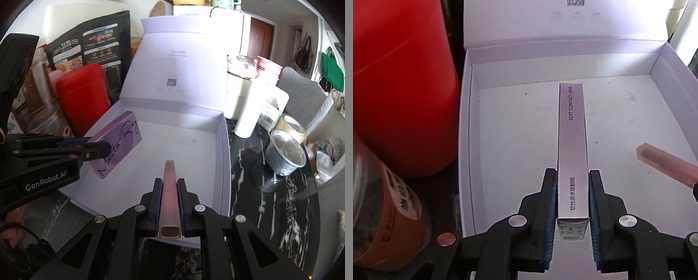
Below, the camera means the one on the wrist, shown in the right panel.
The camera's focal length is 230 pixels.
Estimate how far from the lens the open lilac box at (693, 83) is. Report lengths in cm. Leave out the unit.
18.6

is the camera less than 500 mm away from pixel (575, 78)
Yes

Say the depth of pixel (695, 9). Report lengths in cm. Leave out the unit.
19.2

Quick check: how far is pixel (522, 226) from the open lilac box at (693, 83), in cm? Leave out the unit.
21.7

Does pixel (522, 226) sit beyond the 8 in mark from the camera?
No

